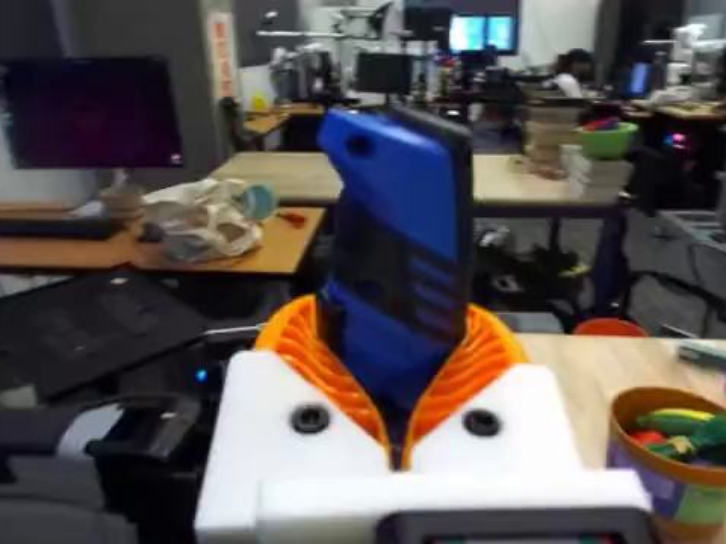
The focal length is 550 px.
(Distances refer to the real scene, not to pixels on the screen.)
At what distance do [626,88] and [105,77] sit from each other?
202.30 inches

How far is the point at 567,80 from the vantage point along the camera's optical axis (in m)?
5.507

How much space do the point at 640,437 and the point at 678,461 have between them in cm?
5.0

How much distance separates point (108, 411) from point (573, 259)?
2686mm

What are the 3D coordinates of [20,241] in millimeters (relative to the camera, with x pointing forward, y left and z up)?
(1683, 1018, 93)

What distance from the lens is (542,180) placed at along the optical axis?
248.7cm

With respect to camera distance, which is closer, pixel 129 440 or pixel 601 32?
pixel 129 440

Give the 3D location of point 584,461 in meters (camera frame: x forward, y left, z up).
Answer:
(0.662, -0.268, -0.230)

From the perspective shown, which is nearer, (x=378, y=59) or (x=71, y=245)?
(x=71, y=245)

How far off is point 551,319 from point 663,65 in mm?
4780

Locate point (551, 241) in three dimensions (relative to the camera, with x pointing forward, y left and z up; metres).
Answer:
(3.033, -1.046, 0.173)

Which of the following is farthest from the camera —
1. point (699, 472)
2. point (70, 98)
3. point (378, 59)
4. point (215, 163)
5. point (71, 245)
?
point (378, 59)

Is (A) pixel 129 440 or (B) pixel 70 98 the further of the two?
(B) pixel 70 98

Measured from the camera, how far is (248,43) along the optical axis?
5.554m

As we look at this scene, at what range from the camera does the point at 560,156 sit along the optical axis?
253.7 cm

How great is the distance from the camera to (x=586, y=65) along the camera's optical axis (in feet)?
19.301

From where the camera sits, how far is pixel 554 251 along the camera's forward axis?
283.8 centimetres

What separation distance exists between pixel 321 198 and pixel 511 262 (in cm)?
110.6

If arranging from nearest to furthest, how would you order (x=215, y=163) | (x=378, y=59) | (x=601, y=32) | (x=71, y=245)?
(x=71, y=245)
(x=215, y=163)
(x=378, y=59)
(x=601, y=32)

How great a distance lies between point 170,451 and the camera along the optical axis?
404 mm

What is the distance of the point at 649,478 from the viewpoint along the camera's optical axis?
1.766 ft

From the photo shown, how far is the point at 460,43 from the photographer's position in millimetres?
5868

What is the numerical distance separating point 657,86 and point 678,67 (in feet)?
1.370
